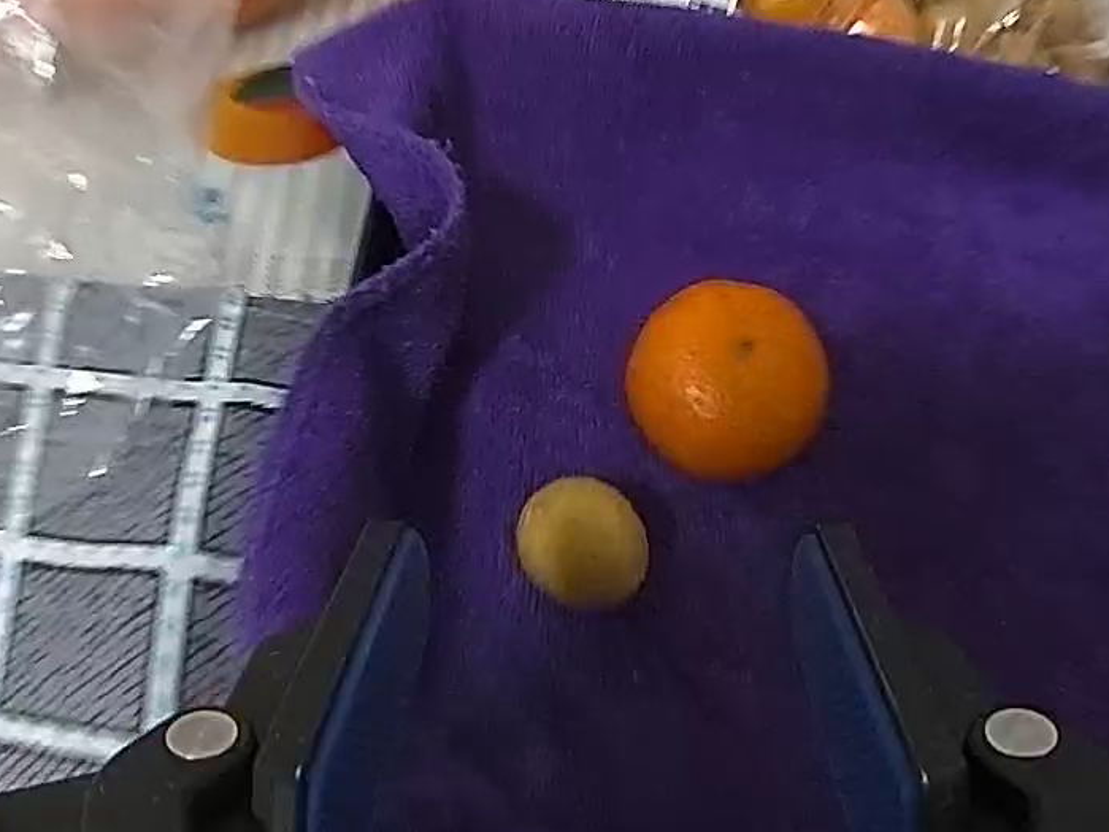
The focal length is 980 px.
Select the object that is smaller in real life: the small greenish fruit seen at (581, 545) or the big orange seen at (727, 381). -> the small greenish fruit
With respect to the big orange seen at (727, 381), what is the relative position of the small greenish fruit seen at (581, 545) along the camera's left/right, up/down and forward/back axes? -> left 28 mm, down 29 mm, back 15 mm
